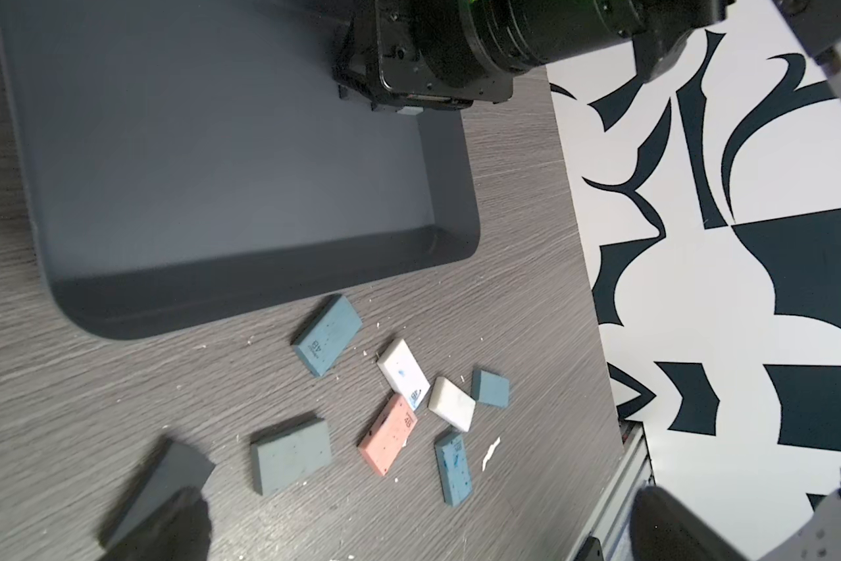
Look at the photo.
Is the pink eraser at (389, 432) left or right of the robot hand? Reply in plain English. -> Horizontally, the pink eraser at (389, 432) is offset from the gripper to the left.
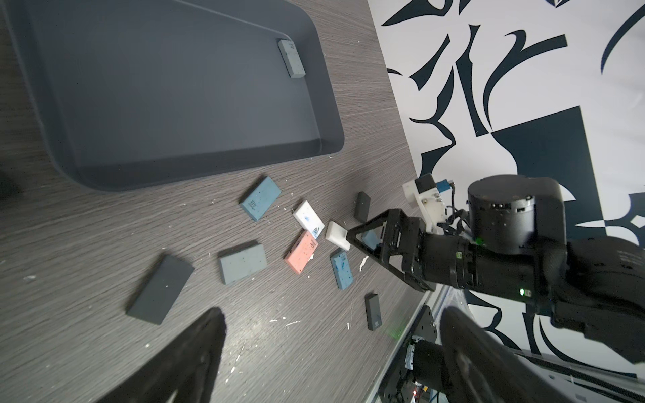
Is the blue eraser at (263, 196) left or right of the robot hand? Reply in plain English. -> Horizontally, the blue eraser at (263, 196) is offset from the gripper to the left.
